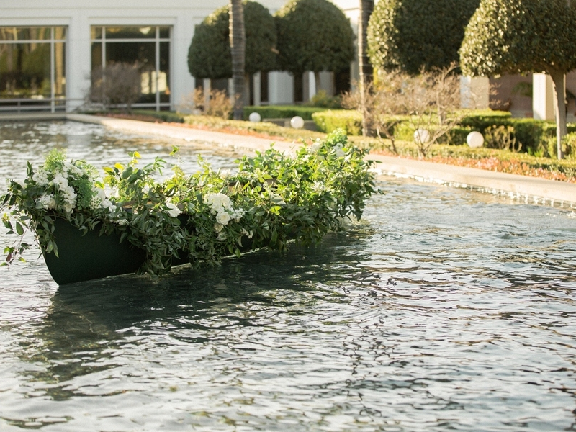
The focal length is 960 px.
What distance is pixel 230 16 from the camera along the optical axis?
31.7 meters

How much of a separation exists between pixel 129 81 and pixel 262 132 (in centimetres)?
1335

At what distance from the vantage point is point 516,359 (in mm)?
5833

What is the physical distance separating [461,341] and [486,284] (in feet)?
5.86

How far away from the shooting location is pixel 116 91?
1480 inches

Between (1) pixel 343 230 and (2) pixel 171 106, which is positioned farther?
(2) pixel 171 106

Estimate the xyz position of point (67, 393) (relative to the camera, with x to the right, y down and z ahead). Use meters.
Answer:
(-1.21, 0.97, 5.27)

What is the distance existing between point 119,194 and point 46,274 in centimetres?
101

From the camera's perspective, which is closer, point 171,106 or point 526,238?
point 526,238

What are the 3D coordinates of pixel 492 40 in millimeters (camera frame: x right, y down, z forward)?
(3396, -2917, 16067)

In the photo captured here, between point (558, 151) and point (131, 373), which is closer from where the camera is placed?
point (131, 373)

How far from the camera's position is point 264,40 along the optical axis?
33839 mm

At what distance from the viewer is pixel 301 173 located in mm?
9704

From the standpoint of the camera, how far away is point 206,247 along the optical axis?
8.41 meters

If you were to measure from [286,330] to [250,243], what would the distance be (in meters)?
2.83

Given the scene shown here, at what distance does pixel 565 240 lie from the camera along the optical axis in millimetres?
9877

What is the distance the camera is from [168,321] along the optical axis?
268 inches

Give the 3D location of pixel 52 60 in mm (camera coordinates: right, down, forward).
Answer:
(-10162, -6717, 41502)

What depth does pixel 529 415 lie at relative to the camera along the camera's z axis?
16.0ft

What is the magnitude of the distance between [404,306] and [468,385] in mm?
1848

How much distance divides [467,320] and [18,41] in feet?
122

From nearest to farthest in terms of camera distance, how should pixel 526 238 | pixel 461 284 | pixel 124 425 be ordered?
1. pixel 124 425
2. pixel 461 284
3. pixel 526 238

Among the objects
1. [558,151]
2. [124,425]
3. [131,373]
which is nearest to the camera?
[124,425]
